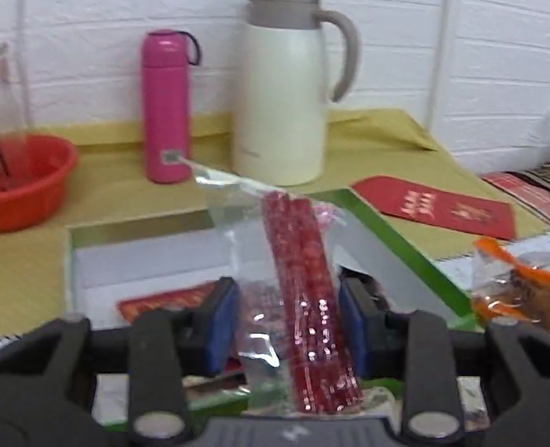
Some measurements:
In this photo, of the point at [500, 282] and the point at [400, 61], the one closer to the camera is the point at [500, 282].
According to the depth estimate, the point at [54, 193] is 513 mm from the camera.
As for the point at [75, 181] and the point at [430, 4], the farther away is the point at [430, 4].
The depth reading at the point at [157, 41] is 539 mm.
